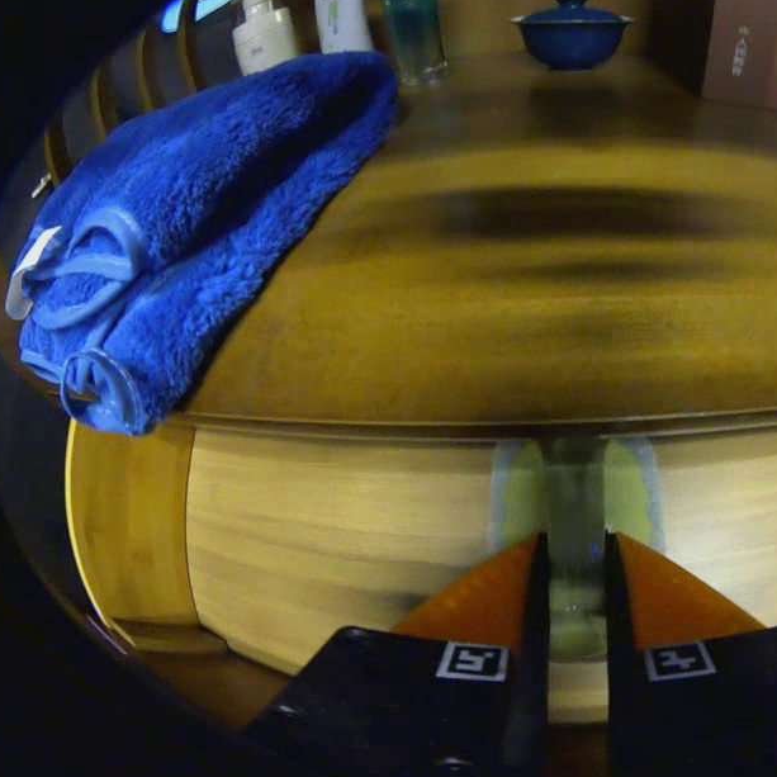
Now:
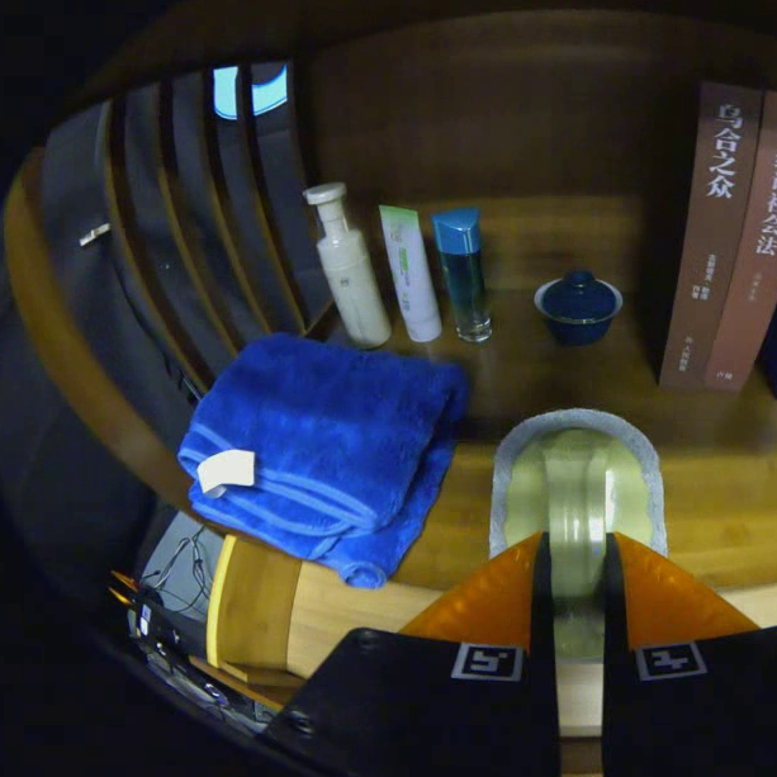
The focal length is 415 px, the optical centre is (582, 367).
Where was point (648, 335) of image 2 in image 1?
[673, 65]
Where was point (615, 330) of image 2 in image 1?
[625, 59]
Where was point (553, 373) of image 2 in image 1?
[535, 91]
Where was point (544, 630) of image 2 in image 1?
on the gripper
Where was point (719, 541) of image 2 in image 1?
out of view
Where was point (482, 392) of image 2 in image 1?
[422, 117]
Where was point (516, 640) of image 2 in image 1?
on the gripper
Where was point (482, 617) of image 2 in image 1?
on the gripper
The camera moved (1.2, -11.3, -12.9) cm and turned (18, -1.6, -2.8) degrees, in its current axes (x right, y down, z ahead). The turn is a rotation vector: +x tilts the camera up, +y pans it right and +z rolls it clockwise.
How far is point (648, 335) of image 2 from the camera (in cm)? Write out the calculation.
Same point in image 1: (673, 65)
Lens distortion: too large to triangulate
Depth ≈ 38.9 cm
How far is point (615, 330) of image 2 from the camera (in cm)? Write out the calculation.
Same point in image 1: (625, 59)
Lens distortion: too large to triangulate
Depth ≈ 39.5 cm
